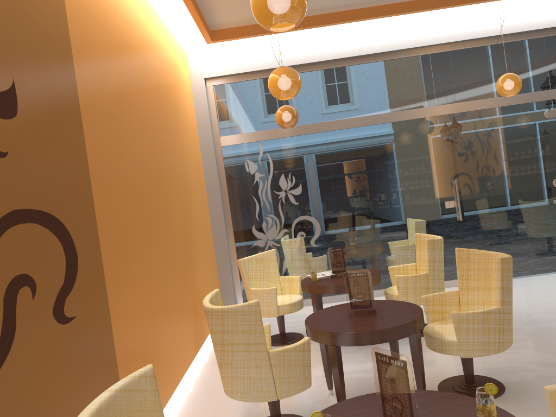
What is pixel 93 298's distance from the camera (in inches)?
111

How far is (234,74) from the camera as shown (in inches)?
276

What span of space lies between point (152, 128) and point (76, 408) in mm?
2779

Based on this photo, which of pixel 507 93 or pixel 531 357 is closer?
pixel 531 357

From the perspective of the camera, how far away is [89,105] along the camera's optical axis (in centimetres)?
314

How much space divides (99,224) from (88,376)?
920 millimetres

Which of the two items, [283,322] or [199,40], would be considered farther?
[199,40]

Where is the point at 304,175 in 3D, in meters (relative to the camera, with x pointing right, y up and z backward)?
(0.39, 0.48, -7.05)

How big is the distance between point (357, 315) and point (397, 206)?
371cm

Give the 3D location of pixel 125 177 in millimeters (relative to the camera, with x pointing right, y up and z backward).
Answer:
(-1154, 232, -3649)

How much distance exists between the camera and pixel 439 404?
79.1 inches

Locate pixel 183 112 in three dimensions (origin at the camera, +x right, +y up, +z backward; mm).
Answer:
(-1209, 1230, -6146)

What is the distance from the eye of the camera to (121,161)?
360 centimetres

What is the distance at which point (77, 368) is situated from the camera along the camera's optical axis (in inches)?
98.7

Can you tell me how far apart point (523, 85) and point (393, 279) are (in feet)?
12.1

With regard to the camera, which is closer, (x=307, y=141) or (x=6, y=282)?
(x=6, y=282)

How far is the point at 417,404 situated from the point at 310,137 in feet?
17.5

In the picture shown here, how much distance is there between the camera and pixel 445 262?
7023mm

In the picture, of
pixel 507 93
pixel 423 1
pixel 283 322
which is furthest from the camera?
pixel 423 1

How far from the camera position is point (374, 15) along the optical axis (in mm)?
6447

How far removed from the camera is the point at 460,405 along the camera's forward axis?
197 cm

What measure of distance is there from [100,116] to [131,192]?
26.3 inches

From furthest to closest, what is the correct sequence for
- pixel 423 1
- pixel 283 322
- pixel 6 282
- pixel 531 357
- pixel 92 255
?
pixel 423 1
pixel 283 322
pixel 531 357
pixel 92 255
pixel 6 282
